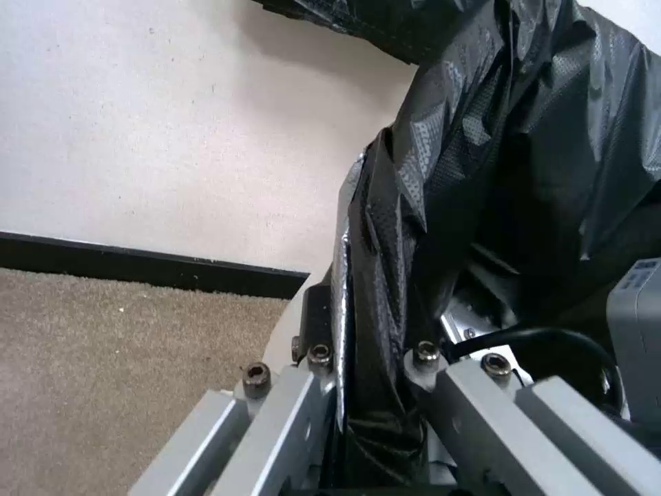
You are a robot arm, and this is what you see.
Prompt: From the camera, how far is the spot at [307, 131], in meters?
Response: The camera is 0.512 meters from the spot at [307, 131].

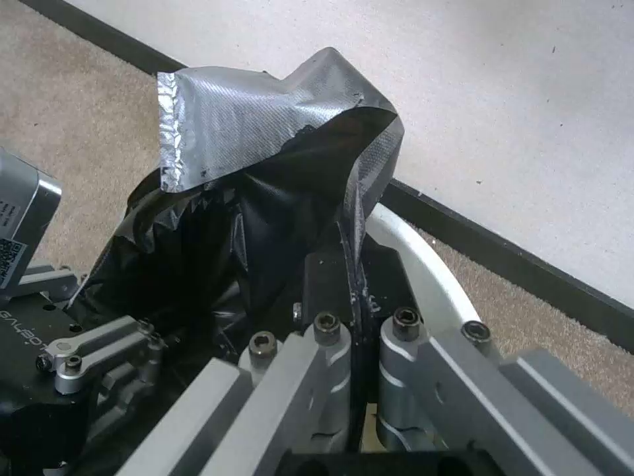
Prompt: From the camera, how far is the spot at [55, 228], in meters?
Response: The camera is 0.515 meters from the spot at [55, 228].

